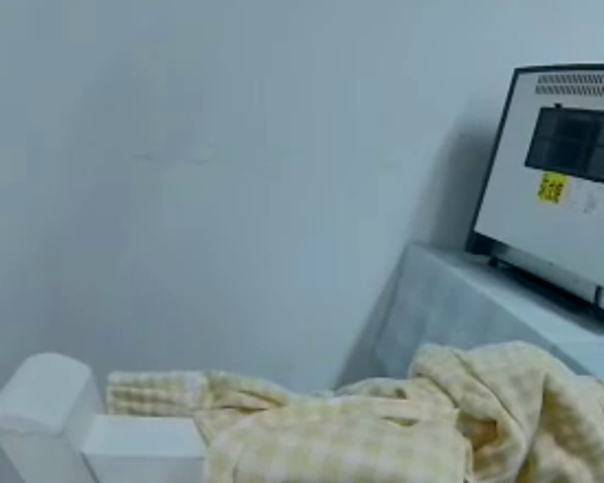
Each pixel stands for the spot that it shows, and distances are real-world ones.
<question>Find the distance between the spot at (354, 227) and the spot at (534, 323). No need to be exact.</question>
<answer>53 centimeters</answer>
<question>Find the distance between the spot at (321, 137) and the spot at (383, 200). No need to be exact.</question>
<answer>22 centimeters</answer>
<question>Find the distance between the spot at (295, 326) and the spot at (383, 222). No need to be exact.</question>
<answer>37 centimeters</answer>
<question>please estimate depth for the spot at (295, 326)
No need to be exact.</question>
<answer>92 centimeters</answer>
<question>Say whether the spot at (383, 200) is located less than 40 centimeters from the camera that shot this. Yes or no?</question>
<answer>no</answer>
